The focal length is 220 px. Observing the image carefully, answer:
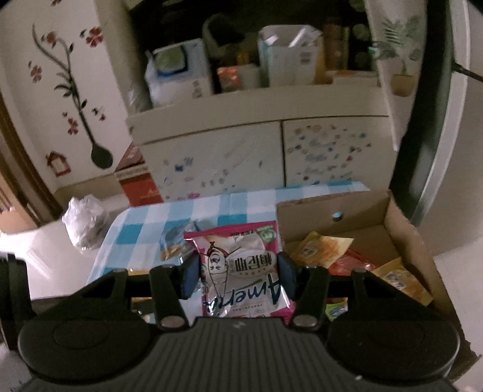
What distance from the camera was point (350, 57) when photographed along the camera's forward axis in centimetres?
33.8

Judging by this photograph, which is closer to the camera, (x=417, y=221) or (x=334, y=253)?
(x=334, y=253)

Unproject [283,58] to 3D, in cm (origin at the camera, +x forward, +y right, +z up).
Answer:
(28.0, 6.6, 21.7)

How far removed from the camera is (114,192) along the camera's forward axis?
3.444 ft

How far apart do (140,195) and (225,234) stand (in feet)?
2.069

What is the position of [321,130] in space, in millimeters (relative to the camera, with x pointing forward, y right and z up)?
(366, 147, 130)

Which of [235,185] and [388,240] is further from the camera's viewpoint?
[235,185]

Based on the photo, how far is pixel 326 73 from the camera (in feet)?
1.062

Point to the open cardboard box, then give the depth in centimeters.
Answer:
(356, 217), 31.5 centimeters

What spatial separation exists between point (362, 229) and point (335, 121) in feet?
0.629

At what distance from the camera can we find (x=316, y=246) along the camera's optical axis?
281mm

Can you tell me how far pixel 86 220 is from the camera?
0.733 metres

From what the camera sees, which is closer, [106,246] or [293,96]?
[293,96]

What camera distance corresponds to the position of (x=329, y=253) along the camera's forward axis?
0.257 m

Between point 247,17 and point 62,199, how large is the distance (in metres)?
1.345

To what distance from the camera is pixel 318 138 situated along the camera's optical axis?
14.86 inches

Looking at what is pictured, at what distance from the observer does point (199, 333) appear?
5.1 centimetres

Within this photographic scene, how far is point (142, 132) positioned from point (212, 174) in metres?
0.158
